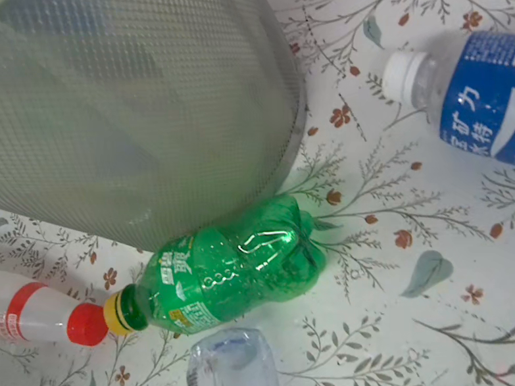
Operator: If the camera's axes are x right, y down, z forward, what are the coordinates of the green bottle relative to the camera, in mm?
Robot: (-9, 41, 275)
